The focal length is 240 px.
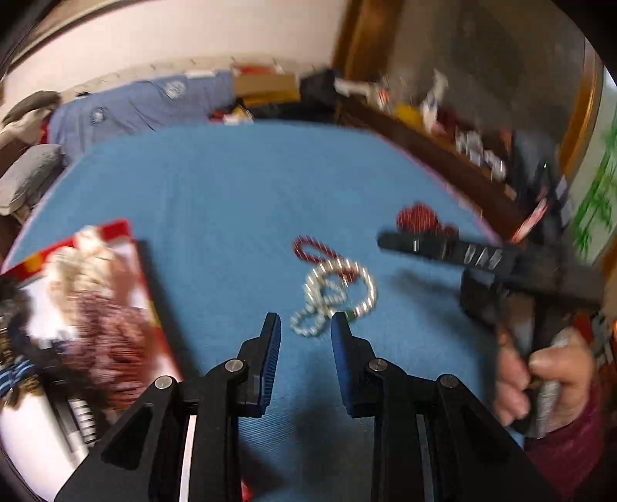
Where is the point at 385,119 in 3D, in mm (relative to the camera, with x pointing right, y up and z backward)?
(329, 578, -835)

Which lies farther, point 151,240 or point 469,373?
point 151,240

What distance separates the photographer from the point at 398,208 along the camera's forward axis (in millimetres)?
371

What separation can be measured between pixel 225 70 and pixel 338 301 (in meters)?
1.633

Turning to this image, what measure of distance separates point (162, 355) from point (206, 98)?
1550mm

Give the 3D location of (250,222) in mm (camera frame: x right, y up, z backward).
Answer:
(-67, 43, -276)

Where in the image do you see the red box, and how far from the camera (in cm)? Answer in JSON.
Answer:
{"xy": [135, 270], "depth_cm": 17.5}

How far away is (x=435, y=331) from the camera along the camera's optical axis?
0.214m

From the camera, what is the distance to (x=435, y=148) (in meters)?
0.643

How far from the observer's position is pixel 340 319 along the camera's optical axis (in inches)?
4.31

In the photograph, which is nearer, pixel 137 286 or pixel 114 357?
pixel 114 357

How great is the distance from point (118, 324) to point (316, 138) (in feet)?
1.845

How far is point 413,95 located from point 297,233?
91.5 centimetres

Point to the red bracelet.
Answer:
(312, 251)

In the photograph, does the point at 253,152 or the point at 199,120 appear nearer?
the point at 253,152

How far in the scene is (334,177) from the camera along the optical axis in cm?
40.1

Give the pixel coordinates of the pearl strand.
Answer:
(336, 297)

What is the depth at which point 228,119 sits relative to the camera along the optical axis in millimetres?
983

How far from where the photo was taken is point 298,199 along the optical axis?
327 mm

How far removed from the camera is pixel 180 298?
0.620 feet
